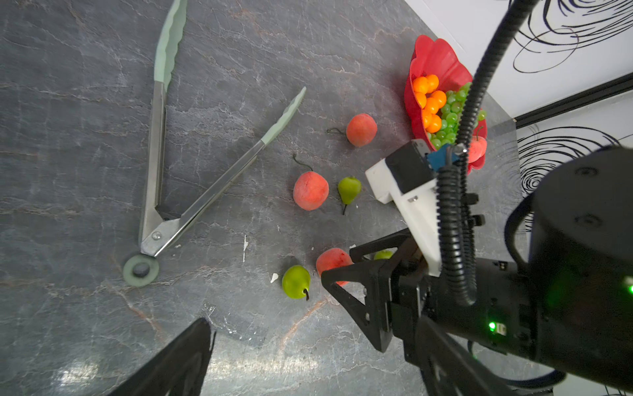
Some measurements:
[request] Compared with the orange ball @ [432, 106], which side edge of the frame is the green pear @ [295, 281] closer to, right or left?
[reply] left
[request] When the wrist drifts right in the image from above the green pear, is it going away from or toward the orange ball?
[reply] toward
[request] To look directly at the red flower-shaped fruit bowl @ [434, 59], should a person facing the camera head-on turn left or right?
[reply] left
